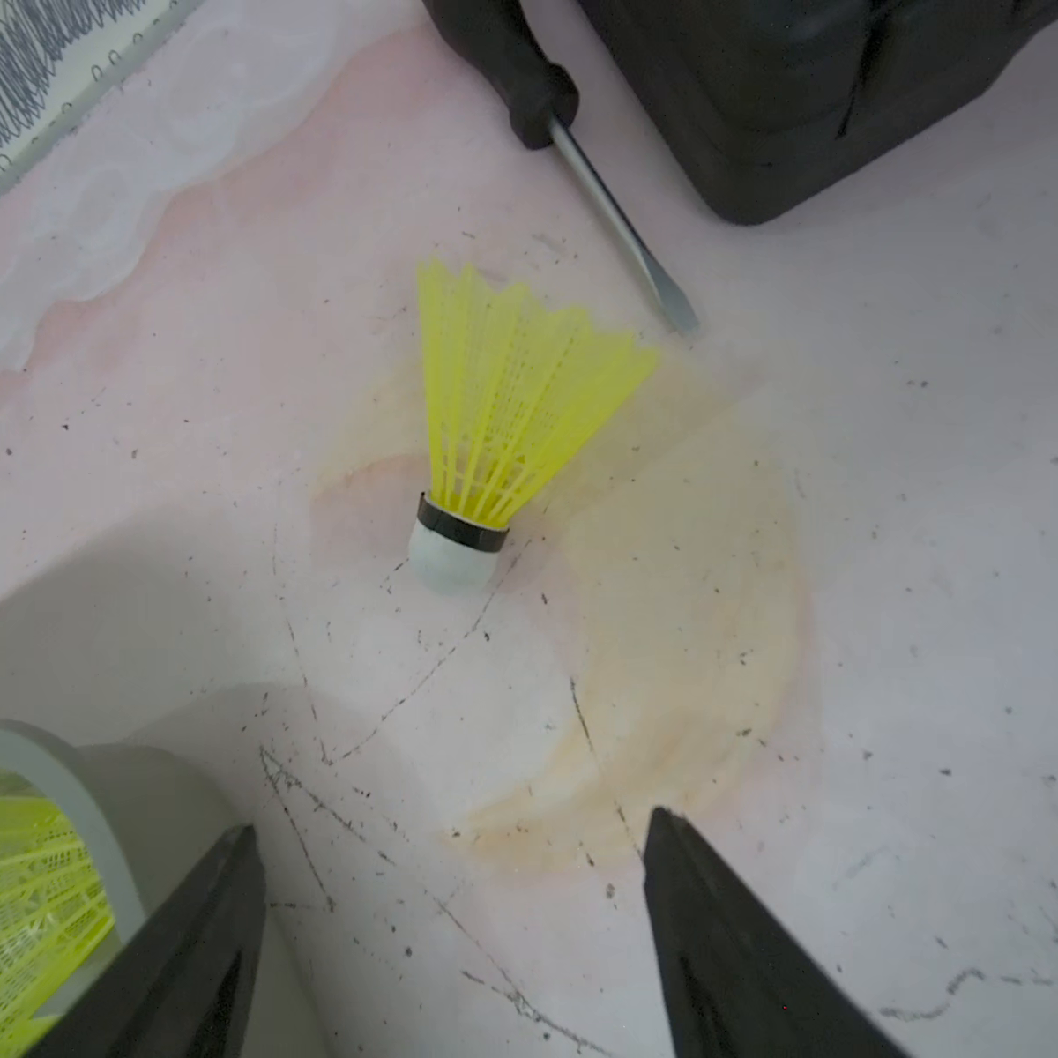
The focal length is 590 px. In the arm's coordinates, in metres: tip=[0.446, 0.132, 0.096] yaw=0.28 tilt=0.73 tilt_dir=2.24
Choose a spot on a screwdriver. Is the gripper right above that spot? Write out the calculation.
Screwdriver: pixel (501, 41)
Spot straight below the gripper: (539, 769)
Error right in the image: about -0.002 m
Error up in the image: about 0.198 m
Image right, in the arm's axes = (cos(yaw), sin(yaw)) = (cos(0.28), sin(0.28)) = (0.961, 0.276)
Image up, in the arm's axes = (-sin(yaw), cos(yaw)) = (-0.276, 0.961)
Move = error right * image right + error up * image up = -0.002 * (0.961, 0.276) + 0.198 * (-0.276, 0.961) = (-0.057, 0.190) m
Target = tip + move = (0.446, 0.132) + (-0.057, 0.190) = (0.389, 0.322) m
Length of the move = sqrt((-0.057)^2 + 0.190^2) = 0.198 m
Lined up (within 0.02 m)? 0.198 >= 0.02, so no
